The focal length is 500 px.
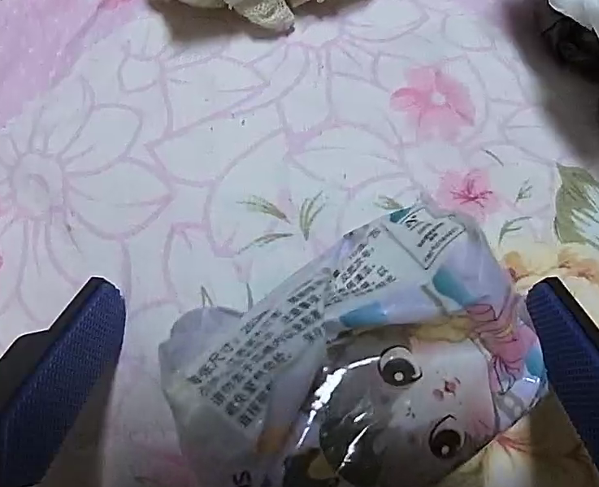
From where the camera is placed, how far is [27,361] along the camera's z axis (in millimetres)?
81

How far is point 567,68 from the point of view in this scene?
0.143 m

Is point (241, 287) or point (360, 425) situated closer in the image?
point (360, 425)

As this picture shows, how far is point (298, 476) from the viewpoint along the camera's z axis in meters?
0.084

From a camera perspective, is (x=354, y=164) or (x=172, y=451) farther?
(x=354, y=164)

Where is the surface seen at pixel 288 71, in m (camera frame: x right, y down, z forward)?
(-0.003, -0.049, 0.137)

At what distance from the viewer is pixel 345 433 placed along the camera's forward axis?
0.085 meters

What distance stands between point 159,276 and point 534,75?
0.127 metres

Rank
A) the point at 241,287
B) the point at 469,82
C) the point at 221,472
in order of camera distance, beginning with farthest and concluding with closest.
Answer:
the point at 469,82, the point at 241,287, the point at 221,472

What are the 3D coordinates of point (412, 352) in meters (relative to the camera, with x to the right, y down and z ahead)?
(0.020, 0.021, 0.090)

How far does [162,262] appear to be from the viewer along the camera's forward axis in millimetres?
119

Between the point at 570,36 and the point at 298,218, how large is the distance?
10.3 centimetres

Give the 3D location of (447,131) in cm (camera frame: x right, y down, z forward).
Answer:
(4.1, -3.0, 13.2)

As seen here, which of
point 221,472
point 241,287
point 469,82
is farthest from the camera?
point 469,82

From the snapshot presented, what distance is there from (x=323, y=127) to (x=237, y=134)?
2.3cm

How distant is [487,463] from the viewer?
0.106 m

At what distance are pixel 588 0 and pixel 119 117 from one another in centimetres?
13.0

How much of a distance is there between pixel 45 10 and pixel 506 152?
6.17 inches

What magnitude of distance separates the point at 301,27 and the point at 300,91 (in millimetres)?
25

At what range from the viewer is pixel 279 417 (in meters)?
0.086

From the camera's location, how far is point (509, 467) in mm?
105

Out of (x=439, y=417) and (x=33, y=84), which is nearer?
(x=439, y=417)

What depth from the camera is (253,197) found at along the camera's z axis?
124 millimetres
